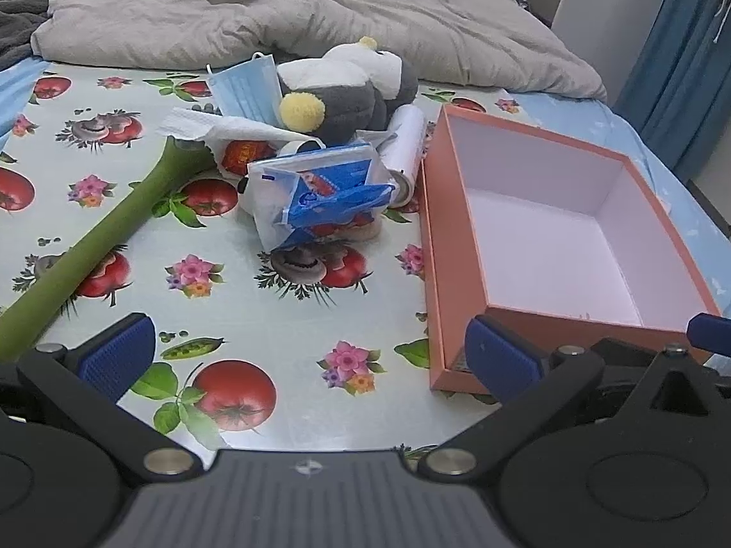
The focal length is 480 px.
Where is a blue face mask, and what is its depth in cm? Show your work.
Position in the image: (246, 90)
Endpoints: (215, 104), (280, 88)
Span in the image = √((280 - 215)² + (104 - 88)²) = 67 px
True span ≈ 8.6 cm
Depth = focal length × true span / span in the image = 480 × 8.6 / 67 = 61.6 cm
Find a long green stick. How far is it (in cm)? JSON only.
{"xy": [22, 324], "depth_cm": 35.7}
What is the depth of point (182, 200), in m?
0.552
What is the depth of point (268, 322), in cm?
44.4
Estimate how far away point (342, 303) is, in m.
0.476
